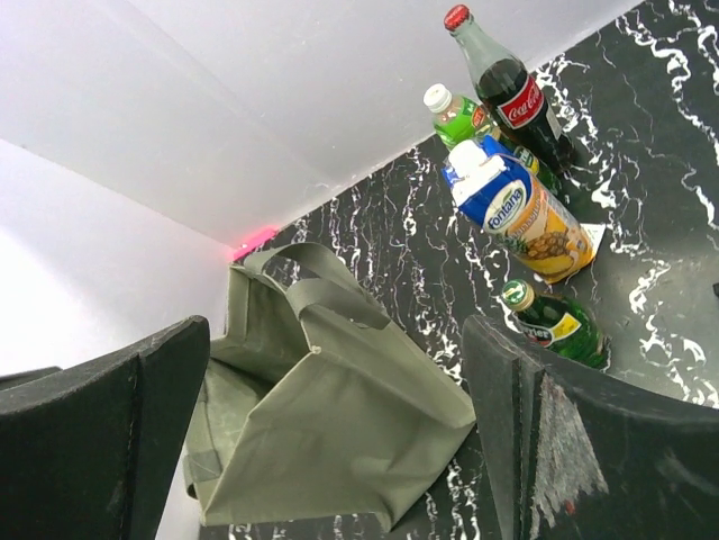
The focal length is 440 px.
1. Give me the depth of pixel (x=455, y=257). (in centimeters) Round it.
70 cm from the camera.
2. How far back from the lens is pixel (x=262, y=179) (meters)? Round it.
Its depth is about 0.98 m.
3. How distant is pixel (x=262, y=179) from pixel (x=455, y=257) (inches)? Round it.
I get 20 in.
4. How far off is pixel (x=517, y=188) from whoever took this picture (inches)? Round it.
16 in or so.
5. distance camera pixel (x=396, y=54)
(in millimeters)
Pixel (x=396, y=54) sits about 725 mm away.
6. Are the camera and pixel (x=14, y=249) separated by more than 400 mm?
yep
